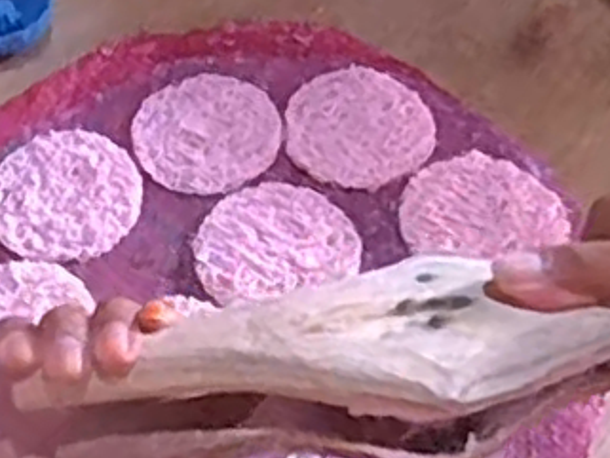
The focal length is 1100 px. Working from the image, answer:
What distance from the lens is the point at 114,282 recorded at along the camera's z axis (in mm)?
549

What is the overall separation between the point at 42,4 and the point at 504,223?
30.2 cm

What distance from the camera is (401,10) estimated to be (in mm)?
673

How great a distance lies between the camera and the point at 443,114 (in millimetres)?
614

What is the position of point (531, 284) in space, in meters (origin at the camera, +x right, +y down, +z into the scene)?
(0.075, 0.018, 0.378)

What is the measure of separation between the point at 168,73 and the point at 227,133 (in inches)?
2.34

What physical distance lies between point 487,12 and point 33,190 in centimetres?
29.8

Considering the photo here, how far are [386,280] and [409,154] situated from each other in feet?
0.692

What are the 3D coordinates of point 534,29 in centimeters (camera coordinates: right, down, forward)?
(13.9, -12.1, 67.0)

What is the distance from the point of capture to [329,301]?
389 millimetres

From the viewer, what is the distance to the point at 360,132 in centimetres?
60.6

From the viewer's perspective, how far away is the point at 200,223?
0.569 m

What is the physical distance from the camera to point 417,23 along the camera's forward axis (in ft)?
2.194

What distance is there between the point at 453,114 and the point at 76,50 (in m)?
0.228

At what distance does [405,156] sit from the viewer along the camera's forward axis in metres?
0.596

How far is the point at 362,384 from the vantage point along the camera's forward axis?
37.1 centimetres

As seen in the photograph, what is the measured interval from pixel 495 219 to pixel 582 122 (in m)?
0.100

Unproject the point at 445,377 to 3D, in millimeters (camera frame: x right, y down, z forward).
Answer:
(45, 47, 366)
